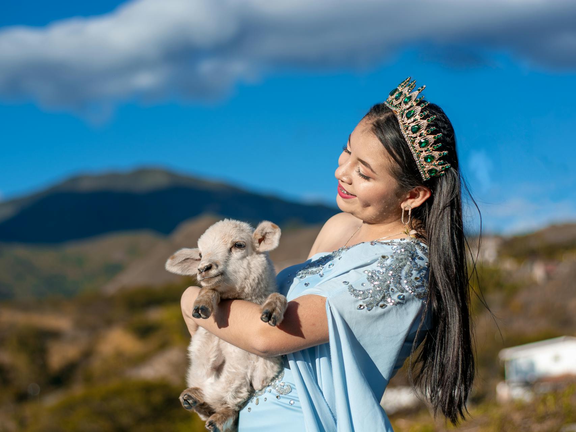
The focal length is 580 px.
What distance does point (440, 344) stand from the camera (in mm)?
2971

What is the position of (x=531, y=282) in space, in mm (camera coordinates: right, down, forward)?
(15039, 4116, 36159)

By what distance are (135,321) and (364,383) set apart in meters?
37.9

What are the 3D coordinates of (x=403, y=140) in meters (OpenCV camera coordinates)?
(0.57, -0.37, 2.90)

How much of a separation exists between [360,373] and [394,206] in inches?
34.2

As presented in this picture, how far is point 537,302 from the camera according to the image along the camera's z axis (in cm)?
3252

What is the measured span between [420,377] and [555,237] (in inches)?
1941

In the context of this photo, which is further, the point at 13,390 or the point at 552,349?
the point at 13,390

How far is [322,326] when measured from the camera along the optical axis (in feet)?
8.78

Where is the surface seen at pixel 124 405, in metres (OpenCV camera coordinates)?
(-5.53, 6.40, 19.65)

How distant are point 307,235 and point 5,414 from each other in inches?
966

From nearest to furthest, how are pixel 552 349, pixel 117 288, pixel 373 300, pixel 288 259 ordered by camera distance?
1. pixel 373 300
2. pixel 552 349
3. pixel 288 259
4. pixel 117 288

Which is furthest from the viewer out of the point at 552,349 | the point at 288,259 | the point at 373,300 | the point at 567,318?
the point at 288,259

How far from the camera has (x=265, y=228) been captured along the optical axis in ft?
9.86

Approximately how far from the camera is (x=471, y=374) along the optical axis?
305 centimetres

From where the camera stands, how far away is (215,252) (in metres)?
2.85

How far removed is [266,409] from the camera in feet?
9.41

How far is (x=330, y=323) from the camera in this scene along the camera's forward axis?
8.71 feet

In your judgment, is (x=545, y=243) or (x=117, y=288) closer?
(x=545, y=243)

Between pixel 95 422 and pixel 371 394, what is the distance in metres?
18.6

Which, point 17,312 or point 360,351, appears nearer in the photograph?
point 360,351

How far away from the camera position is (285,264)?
22.5m

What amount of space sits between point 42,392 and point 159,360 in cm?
957
